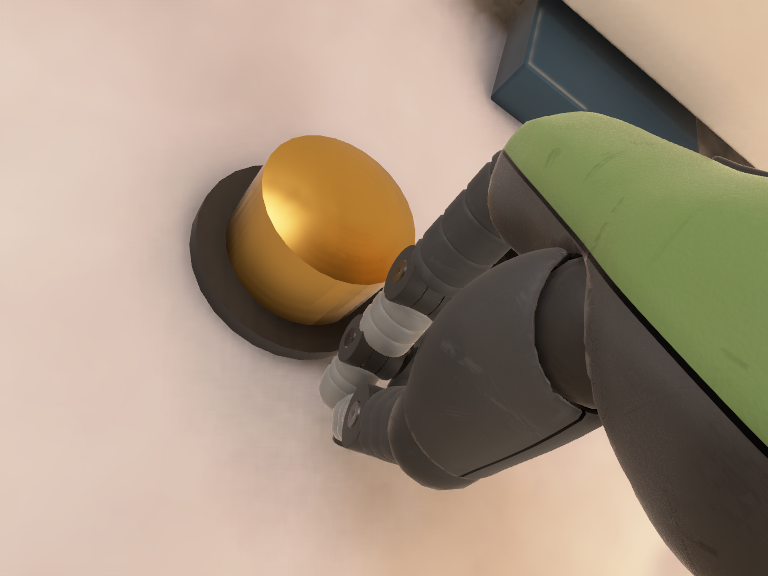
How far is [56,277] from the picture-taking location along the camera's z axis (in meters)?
0.19

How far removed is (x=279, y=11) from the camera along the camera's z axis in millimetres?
295

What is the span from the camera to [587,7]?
1.212 ft

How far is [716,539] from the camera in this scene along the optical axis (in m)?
0.06

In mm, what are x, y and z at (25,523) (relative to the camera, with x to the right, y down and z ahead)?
(-88, 58, 157)

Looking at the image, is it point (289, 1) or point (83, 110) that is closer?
point (83, 110)

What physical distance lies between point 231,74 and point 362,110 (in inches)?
2.47

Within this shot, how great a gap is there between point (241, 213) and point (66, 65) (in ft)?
0.28

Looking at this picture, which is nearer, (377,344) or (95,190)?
(377,344)

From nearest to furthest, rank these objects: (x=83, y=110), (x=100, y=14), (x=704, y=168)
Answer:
(x=704, y=168)
(x=83, y=110)
(x=100, y=14)

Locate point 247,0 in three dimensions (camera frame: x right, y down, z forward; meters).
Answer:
(-0.061, -0.128, 0.286)

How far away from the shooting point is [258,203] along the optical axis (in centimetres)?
19.4

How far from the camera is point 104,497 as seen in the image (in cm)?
16.9

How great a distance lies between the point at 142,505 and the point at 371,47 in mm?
239

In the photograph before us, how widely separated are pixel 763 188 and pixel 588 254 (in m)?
0.02

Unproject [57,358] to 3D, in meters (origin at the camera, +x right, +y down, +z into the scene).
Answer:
(-0.091, 0.020, 0.178)

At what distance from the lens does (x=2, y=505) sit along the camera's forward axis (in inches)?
6.16

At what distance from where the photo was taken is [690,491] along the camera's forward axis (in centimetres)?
6.4

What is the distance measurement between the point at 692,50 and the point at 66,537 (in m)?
0.39

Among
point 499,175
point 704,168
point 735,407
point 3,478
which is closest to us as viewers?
point 735,407

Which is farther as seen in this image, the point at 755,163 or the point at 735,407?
the point at 755,163

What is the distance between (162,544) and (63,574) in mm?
24

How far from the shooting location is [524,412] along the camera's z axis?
9.4cm
